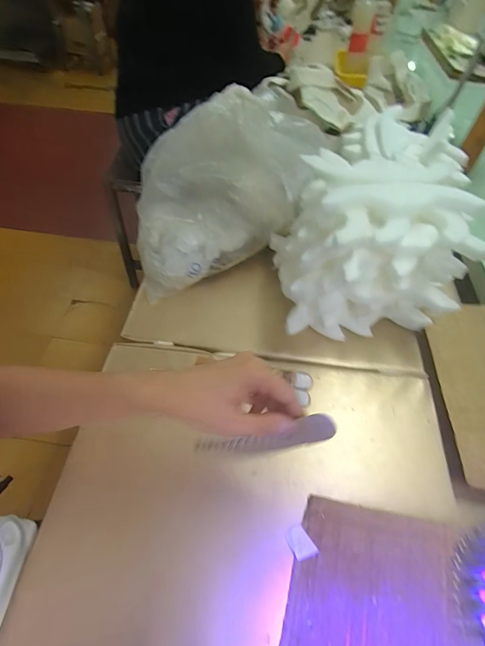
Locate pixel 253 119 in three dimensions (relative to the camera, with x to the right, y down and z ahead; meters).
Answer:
(0.013, -0.257, 0.455)

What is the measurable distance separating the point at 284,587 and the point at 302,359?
0.269 meters

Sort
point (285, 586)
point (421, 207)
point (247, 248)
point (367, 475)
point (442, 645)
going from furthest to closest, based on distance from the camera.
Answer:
point (247, 248) → point (421, 207) → point (367, 475) → point (285, 586) → point (442, 645)

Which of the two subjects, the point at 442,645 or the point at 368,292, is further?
the point at 368,292

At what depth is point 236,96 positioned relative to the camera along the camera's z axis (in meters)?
0.448

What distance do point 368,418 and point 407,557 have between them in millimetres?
157

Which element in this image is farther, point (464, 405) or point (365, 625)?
point (464, 405)

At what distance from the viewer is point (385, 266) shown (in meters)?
0.451

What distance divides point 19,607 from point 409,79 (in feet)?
4.208

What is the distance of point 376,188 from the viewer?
17.57 inches

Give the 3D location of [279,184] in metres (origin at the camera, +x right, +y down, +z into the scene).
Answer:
(0.053, -0.200, 0.521)

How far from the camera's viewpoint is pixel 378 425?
43.6 cm

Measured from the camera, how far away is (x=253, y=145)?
18.93 inches

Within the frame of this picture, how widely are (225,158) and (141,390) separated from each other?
34.7 centimetres

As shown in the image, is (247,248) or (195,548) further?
(247,248)

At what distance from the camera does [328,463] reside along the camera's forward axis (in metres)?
0.403

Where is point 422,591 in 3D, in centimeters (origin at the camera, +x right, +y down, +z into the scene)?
(15.6, 23.3, 29.8)

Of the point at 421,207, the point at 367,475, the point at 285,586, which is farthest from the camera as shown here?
the point at 421,207

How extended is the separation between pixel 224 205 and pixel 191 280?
0.121m

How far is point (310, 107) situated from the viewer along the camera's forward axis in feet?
2.355

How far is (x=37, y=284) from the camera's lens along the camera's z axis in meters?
1.484

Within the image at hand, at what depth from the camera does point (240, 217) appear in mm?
539

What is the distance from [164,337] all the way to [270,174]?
0.280m
